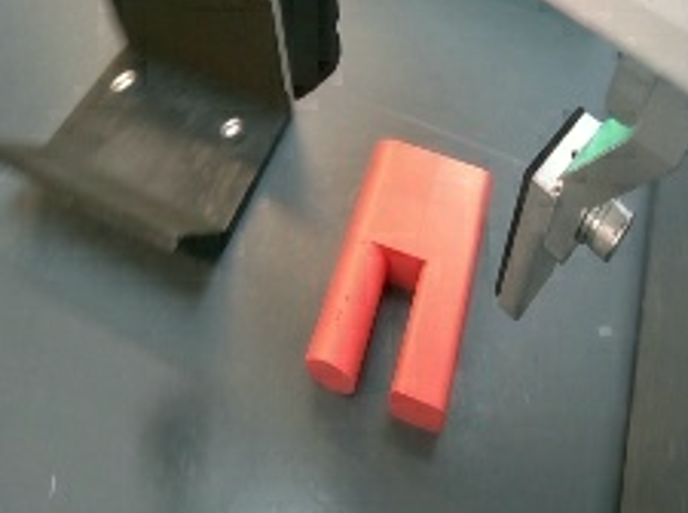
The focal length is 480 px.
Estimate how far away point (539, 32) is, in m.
0.328
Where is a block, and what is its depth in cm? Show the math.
Pixel: (417, 221)
Edge pixels: (340, 261), (465, 302)
Span in pixels = sqrt((465 - 340)^2 + (302 - 261)^2) = 132 px
Physical span: about 5.9 cm
Distance = focal length * physical span / span in pixels = 480 * 5.9 / 132 = 21.5 cm
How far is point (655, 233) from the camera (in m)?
0.247
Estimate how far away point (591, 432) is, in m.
0.213
